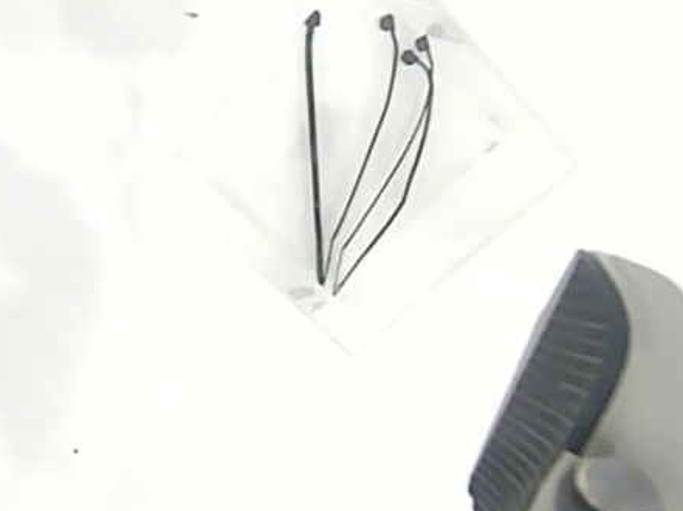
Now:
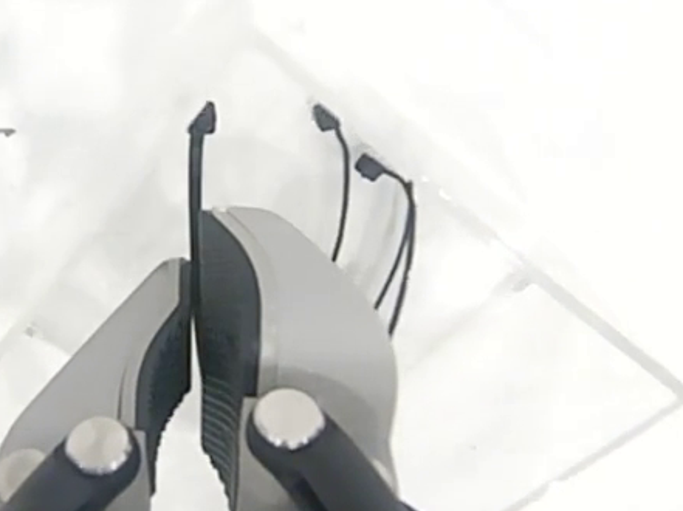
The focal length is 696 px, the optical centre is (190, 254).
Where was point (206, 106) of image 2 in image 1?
[315, 12]
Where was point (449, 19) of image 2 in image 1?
out of view
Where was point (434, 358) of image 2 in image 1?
[437, 202]
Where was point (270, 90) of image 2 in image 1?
[357, 5]
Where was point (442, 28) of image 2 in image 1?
out of view
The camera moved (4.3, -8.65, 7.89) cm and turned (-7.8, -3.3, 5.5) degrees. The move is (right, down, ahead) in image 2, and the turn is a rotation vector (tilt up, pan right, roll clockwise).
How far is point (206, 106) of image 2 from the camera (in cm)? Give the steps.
Same point in image 1: (315, 12)
Lens distortion: small
Without the rotation = (315, 12) rotated by (7.8, 3.3, -5.5) degrees = (335, -118)
Disparity in y = -118 - 106 = -224 px
Pixels from centre = -118 - 254 = -372 px
Depth = (focal length · move down - pixels from centre · move ahead) / disparity = (696 · (-8.65) - (-372) · 7.89) / (-224) = (-6020.4 - (-2935.08)) / (-224) = -3085.32 / (-224) = 13.8 cm
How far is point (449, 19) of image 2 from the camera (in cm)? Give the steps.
Same point in image 1: out of view, so can't triangulate
Depth ≈ 12.4 cm
